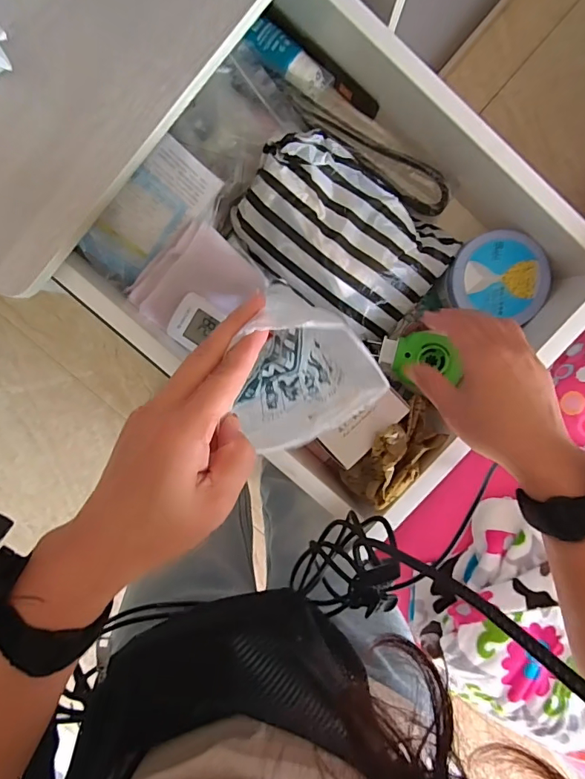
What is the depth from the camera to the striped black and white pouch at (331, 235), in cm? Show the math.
Edges: (262, 150), (430, 289)
Physical span across the line of sight ≈ 20.5 cm
Apparent span = √((430 − 262)² + (289 − 150)²) = 218 px
Focal length ≈ 460 px
Depth = focal length × physical span ÷ apparent span = 460 × 20.5 ÷ 218 = 43.3 cm
